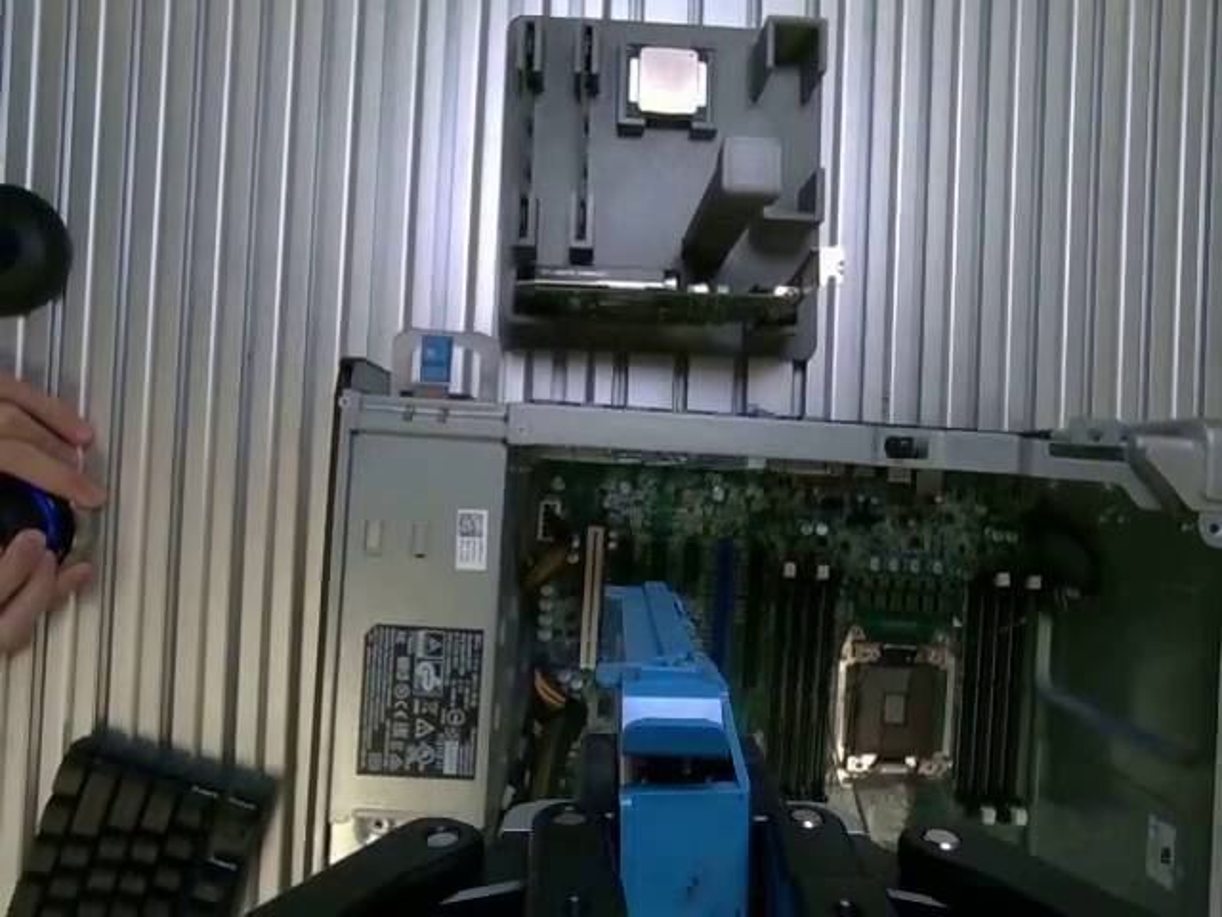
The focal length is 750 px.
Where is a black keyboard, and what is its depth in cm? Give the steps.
Pixel: (149, 831)
Edge pixels: (41, 819), (243, 874)
Size in the image = √((243 − 41)² + (874 − 819)²) = 209 px
Actual size ≈ 12.2 cm
Distance = focal length × actual size / size in the image = 750 × 12.2 / 209 = 43.8 cm
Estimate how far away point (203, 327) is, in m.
0.476
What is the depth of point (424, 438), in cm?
31.8
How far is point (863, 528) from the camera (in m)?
0.478
